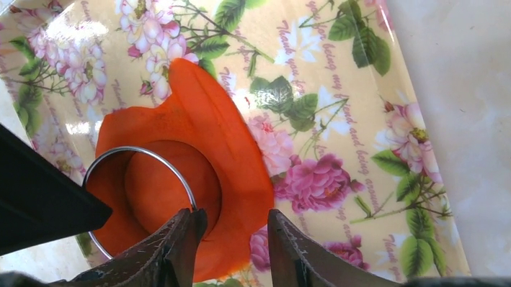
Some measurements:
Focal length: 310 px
Operator: sideways move needed to align with the floral tray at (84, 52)? Answer in millimeters.
Robot: 89 millimetres left
Operator: how far is the floral tray in front of gripper along the direction its pointing
Answer in millimeters.
Robot: 97 millimetres
